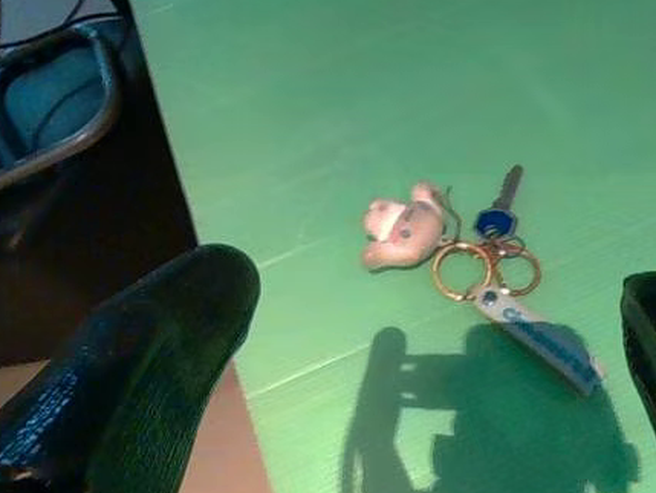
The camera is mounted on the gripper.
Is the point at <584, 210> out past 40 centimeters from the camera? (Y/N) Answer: N
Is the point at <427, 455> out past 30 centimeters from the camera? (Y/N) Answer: N
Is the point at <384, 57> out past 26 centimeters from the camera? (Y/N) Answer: Y
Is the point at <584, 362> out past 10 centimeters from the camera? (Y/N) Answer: Y
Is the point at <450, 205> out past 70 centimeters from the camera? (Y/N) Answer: N
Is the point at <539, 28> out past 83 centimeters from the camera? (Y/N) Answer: N
